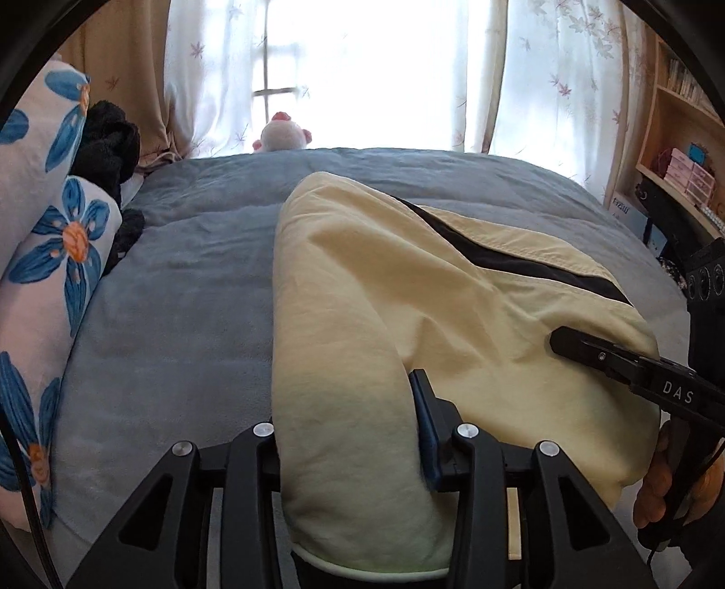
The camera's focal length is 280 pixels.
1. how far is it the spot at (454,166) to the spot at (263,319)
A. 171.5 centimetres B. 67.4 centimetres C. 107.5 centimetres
B
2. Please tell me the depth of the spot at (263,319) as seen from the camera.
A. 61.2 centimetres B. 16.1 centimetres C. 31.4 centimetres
C
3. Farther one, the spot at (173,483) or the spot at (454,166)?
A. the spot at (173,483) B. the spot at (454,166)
B
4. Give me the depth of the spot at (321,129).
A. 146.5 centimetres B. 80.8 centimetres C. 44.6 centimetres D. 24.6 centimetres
B
